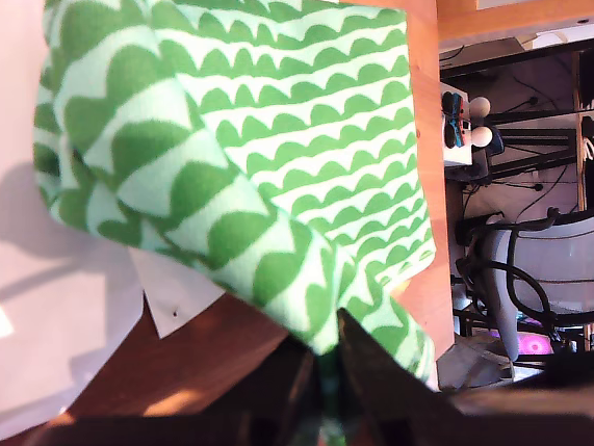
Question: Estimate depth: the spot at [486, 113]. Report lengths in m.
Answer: about 1.926 m

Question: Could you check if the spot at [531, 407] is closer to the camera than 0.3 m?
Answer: yes

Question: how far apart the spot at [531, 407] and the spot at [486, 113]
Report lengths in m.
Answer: about 1.997 m

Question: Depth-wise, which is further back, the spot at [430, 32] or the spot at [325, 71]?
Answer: the spot at [430, 32]

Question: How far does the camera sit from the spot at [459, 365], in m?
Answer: about 3.000 m

